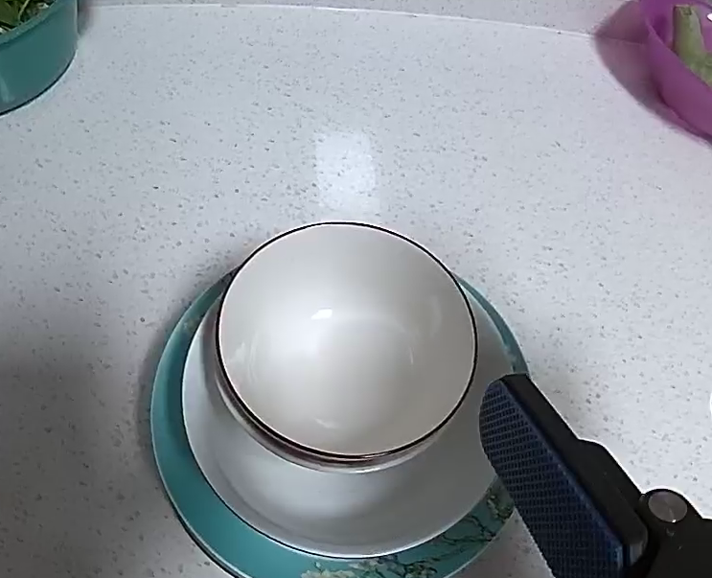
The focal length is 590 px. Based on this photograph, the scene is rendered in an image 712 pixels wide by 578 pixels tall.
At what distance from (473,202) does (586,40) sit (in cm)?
31.7

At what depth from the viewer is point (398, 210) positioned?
422 millimetres

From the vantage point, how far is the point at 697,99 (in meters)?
0.486

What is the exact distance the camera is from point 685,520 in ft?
0.241

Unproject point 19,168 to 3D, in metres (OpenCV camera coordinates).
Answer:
(-0.250, -0.087, 0.384)

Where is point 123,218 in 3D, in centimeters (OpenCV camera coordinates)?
(-15.8, -4.7, 37.9)

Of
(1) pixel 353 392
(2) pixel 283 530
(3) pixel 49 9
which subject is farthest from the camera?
(3) pixel 49 9

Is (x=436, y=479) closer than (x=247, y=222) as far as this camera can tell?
Yes

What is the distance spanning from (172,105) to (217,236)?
0.135m

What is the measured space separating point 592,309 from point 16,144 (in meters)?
0.453

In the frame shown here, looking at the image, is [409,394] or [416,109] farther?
[416,109]

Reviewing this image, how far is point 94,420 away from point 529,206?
1.126 feet

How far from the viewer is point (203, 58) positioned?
474 mm

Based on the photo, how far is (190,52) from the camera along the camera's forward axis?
47.7 cm

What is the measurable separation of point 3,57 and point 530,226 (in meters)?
0.414

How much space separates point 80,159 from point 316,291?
0.233 m

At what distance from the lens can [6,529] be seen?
0.264 metres

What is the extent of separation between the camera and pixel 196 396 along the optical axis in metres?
0.245

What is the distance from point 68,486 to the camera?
285 mm

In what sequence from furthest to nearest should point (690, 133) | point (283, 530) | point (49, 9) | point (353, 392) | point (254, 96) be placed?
1. point (690, 133)
2. point (254, 96)
3. point (49, 9)
4. point (353, 392)
5. point (283, 530)

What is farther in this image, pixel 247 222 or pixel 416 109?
pixel 416 109

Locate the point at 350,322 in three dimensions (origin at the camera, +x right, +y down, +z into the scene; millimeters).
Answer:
(-3, 17, 303)

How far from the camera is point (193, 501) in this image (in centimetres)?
25.9
